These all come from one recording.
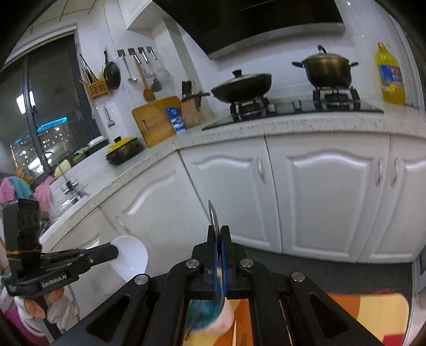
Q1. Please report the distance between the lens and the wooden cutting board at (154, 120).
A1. roughly 93.9 cm

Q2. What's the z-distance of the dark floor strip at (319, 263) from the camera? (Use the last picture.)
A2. roughly 68.5 cm

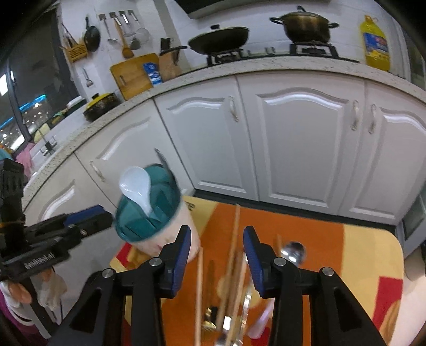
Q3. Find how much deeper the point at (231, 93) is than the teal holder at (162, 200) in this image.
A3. roughly 25.4 cm

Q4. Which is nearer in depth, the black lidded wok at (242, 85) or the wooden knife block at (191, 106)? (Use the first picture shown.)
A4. the black lidded wok

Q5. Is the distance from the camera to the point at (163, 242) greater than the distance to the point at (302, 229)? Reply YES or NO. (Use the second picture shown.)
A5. NO

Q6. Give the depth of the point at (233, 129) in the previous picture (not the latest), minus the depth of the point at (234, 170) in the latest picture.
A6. -27.8 cm

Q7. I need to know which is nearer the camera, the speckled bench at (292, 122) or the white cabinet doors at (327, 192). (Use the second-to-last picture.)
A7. the speckled bench

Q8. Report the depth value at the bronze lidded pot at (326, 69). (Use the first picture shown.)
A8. roughly 39.9 cm

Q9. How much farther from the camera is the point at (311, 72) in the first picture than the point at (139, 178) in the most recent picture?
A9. 21.3 cm

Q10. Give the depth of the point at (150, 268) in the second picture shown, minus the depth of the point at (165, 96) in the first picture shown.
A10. -94.3 cm

